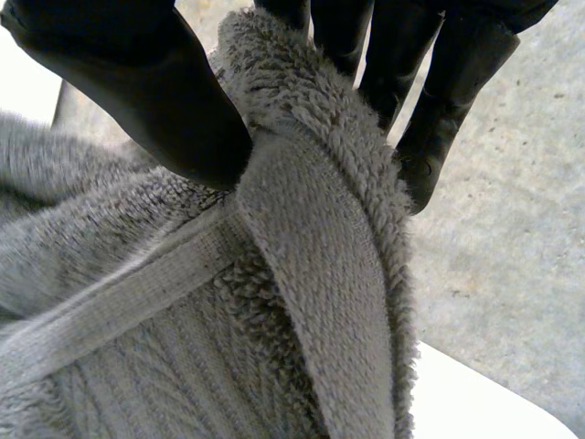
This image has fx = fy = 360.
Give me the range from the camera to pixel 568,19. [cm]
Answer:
about 51.5 cm
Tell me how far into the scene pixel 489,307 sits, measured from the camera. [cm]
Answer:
about 59.0 cm
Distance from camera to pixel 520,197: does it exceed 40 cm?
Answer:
yes
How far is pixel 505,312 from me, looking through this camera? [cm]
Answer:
about 58.3 cm
